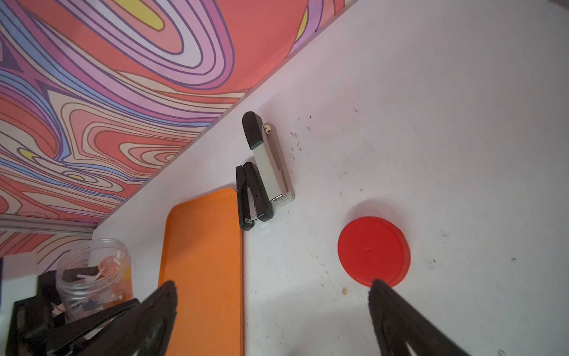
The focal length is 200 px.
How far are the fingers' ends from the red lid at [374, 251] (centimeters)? 16.0 centimeters.
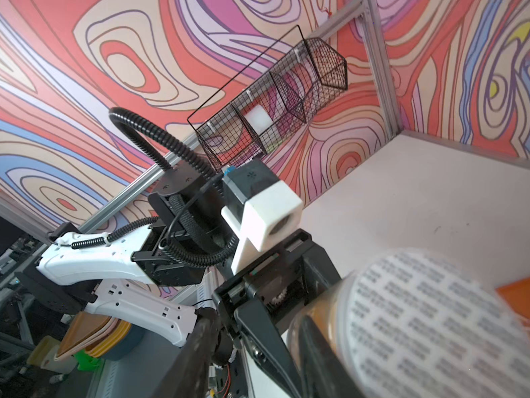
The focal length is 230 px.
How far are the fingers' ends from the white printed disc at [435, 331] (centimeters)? 6.1 centimeters.
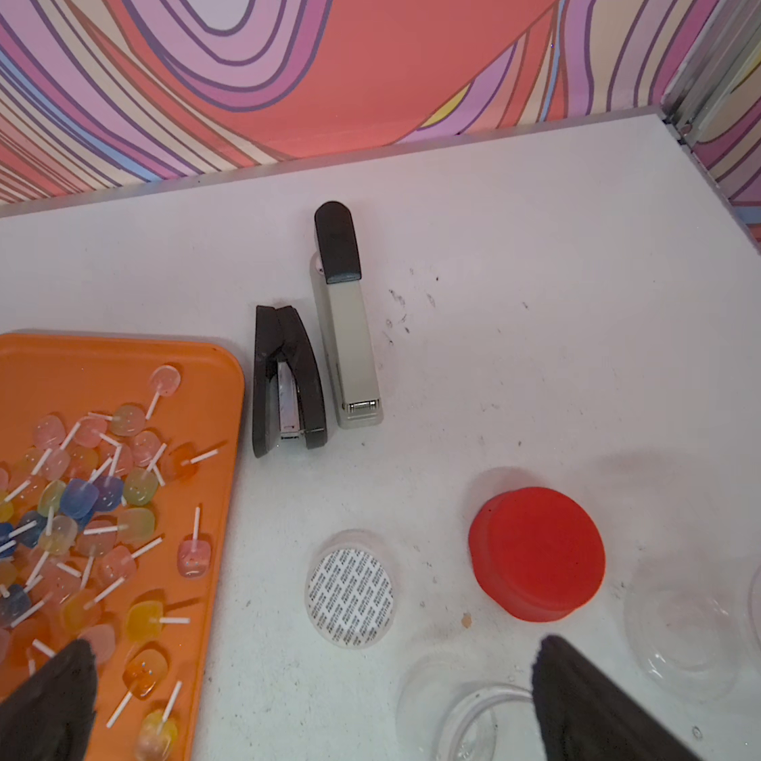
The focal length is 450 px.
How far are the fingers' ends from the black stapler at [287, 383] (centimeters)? 23.1 centimeters.
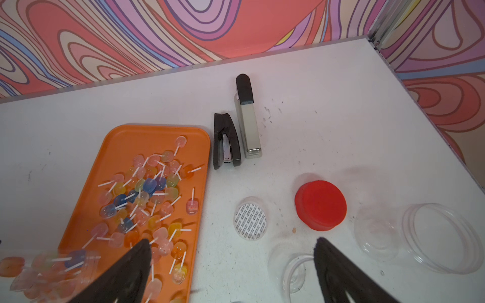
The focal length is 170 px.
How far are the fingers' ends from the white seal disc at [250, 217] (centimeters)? 19.5 centimeters.
